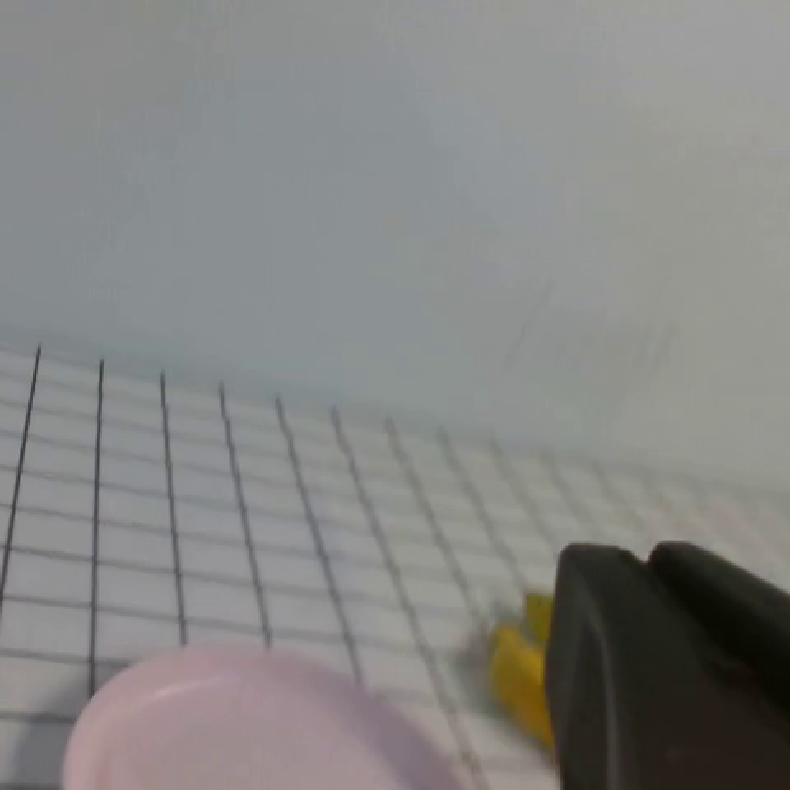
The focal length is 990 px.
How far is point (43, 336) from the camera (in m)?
0.732
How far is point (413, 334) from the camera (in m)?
0.774
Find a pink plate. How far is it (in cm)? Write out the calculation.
Pixel: (231, 723)
Edges: (79, 717), (404, 717)
Apparent size = 404 - 79 = 325 px
Real size ≈ 15.7 cm
Depth = focal length × real size / apparent size = 990 × 15.7 / 325 = 47.8 cm
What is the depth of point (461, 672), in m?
0.551
